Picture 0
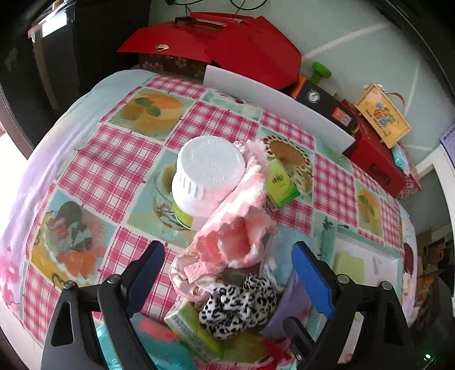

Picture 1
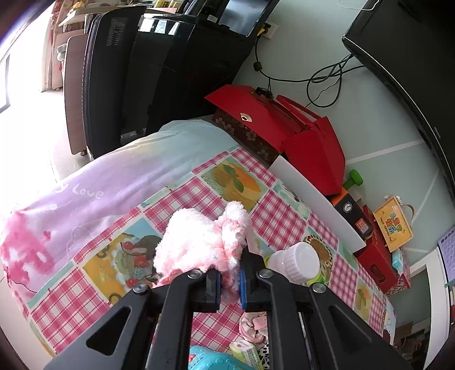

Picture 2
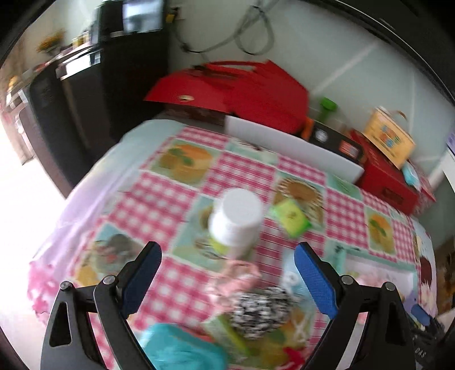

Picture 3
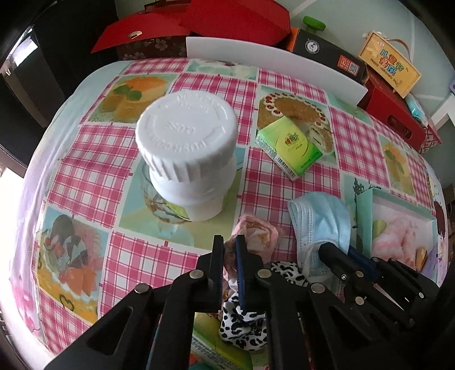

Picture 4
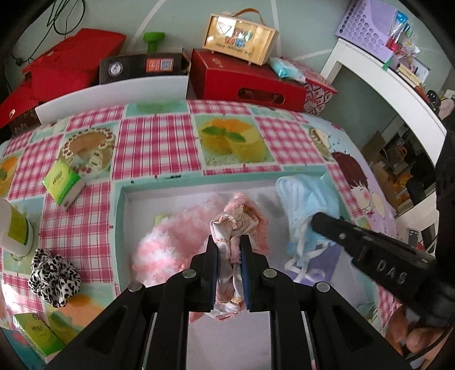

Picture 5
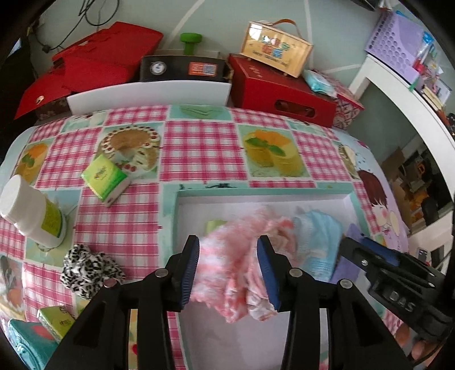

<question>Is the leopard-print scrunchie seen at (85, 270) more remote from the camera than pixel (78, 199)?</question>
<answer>No.</answer>
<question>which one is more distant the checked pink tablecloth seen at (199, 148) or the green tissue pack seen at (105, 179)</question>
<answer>The checked pink tablecloth.</answer>
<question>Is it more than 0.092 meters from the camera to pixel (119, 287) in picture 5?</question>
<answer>No.</answer>
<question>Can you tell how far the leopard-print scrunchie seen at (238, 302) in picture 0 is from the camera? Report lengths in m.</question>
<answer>0.124 meters.</answer>
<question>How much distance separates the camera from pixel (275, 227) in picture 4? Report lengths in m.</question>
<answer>0.204 meters.</answer>
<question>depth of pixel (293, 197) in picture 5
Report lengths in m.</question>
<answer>0.229 meters.</answer>
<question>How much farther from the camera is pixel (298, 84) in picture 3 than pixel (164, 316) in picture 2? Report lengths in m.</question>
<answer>0.053 meters.</answer>
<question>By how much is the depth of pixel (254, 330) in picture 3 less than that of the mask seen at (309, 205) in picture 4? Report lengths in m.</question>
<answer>0.064 meters.</answer>
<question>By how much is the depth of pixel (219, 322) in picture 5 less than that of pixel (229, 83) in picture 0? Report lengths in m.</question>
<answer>0.187 meters.</answer>
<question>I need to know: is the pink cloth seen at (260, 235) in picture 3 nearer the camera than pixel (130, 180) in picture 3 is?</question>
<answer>Yes.</answer>
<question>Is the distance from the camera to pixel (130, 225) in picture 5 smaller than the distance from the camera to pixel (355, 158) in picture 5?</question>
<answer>Yes.</answer>
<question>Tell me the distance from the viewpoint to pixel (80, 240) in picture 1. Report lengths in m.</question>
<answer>0.160 meters.</answer>
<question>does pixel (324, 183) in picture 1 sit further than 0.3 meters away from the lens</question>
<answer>Yes.</answer>
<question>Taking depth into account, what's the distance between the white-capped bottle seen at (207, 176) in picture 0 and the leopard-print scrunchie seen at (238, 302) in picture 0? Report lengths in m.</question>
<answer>0.103 meters.</answer>
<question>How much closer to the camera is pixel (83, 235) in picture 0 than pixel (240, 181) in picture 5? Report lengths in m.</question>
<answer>0.089 meters.</answer>
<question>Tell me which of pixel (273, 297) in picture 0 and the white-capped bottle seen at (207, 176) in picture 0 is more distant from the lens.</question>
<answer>Pixel (273, 297) in picture 0.</answer>
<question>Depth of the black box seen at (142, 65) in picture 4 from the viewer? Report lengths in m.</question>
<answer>0.245 meters.</answer>
